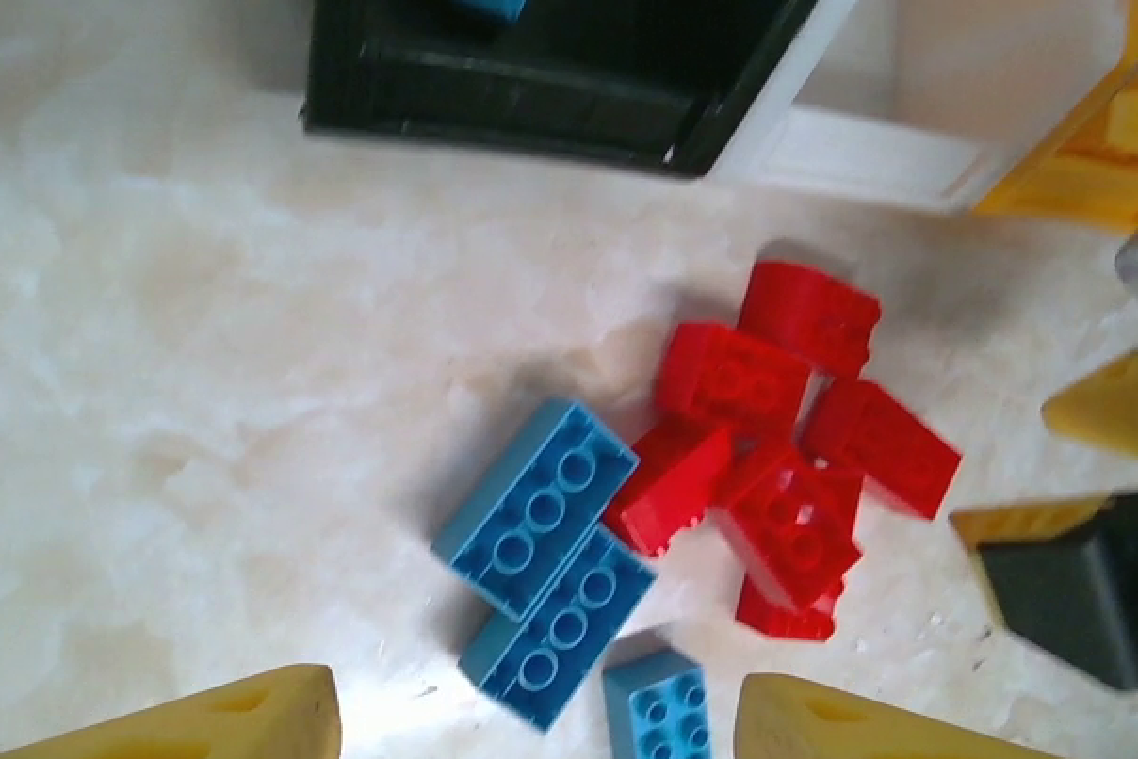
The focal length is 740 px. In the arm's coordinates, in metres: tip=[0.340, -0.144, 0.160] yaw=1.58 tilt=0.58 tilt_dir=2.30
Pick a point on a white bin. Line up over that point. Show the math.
White bin: at (905, 91)
Where the gripper would land: (325, 512)
Error right in the picture ≈ 0.221 m
Error up in the picture ≈ 0.155 m
Picture right, in the arm's axes = (cos(yaw), sin(yaw)) = (cos(1.58), sin(1.58)) = (-0.009, 1.000)
Picture up, in the arm's axes = (-sin(yaw), cos(yaw)) = (-1.000, -0.009)
Move = error right * picture right + error up * picture up = 0.221 * (-0.009, 1.000) + 0.155 * (-1.000, -0.009) = (-0.157, 0.220) m
Target = tip + move = (0.340, -0.144) + (-0.157, 0.220) = (0.183, 0.076) m
Length of the move = sqrt((-0.157)^2 + 0.220^2) = 0.270 m
Lined up before moving (within 0.02 m)? 0.270 >= 0.02, so no
